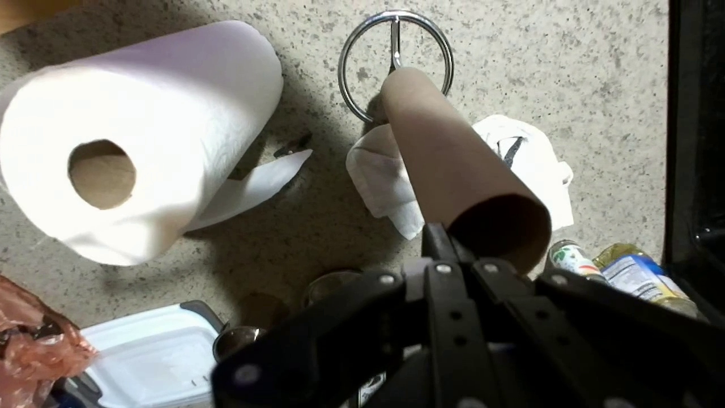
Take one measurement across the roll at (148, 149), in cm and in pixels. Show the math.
Actual size ≈ 11.9 cm
Edges: (116, 50), (177, 237)
Size in the image = √((177 − 116)² + (237 − 50)²) = 197 px
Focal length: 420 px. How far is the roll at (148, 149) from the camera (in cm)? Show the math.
Distance = focal length × actual size ÷ size in the image = 420 × 11.9 ÷ 197 = 25.4 cm
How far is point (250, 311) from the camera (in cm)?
62.9
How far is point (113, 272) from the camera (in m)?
0.630
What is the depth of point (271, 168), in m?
0.539
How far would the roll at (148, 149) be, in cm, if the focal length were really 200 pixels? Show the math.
Distance = focal length × actual size ÷ size in the image = 200 × 11.9 ÷ 197 = 12.1 cm
